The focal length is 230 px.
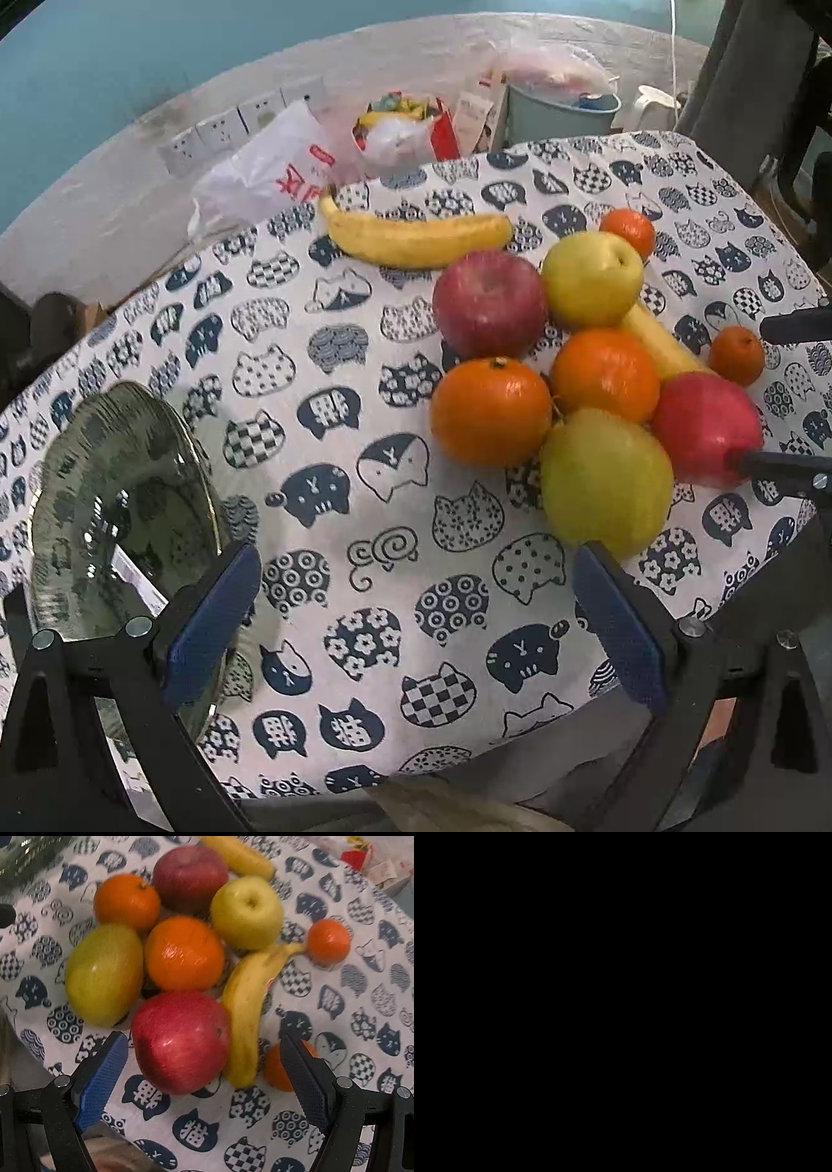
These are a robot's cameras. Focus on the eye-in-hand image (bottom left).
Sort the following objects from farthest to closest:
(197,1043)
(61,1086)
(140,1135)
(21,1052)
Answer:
(21,1052)
(140,1135)
(197,1043)
(61,1086)

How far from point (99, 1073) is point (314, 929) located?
219 millimetres

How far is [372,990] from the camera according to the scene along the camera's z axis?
0.723ft

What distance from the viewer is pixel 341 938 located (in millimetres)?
188

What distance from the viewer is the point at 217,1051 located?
0.141 metres

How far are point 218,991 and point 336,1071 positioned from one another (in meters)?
0.149

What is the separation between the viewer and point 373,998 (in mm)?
218

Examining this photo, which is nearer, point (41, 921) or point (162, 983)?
point (162, 983)

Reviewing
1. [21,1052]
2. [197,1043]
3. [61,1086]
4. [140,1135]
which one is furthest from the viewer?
[21,1052]

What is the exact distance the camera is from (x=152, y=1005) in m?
0.145

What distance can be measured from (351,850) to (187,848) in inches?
19.81

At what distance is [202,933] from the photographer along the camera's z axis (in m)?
0.169

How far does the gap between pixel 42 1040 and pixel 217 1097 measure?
0.163 metres

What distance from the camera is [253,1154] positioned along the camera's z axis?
0.167 m

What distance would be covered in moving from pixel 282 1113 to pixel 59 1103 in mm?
186

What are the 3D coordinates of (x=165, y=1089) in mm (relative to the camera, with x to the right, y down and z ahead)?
(-26, 57, 141)

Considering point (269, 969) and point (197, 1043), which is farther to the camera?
point (269, 969)

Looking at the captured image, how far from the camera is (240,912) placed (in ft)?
0.494

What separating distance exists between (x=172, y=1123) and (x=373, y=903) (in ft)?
1.107

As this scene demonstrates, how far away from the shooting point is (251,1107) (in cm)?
18.6

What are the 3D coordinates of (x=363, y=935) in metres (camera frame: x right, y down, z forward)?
(0.196, -0.078, 0.227)

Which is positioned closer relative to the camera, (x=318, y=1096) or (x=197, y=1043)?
(x=318, y=1096)

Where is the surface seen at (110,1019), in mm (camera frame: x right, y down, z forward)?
(-72, 13, 161)
